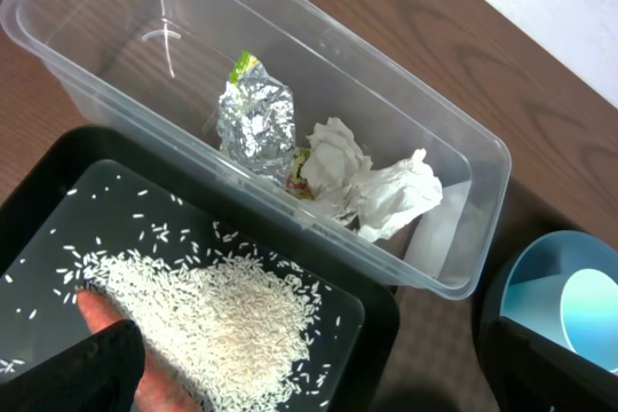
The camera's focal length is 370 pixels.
How far forward must the end effector still travel before its fingertips come level with the light-blue cup, in mm? A rough figure will do. Write numbers in words.
one hundred seventy-four millimetres
What distance lies between the black tray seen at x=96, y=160 and the tips of the gripper, in mm? A rough figure will do. Write numbers in words.
two hundred forty-three millimetres
Give me the fingertip distance to the foil wrapper. Answer in mm. A rough figure will do. Write numbers in words.
two hundred twenty-six millimetres
In image terms, is the light-blue cup left of the end effector?
nope
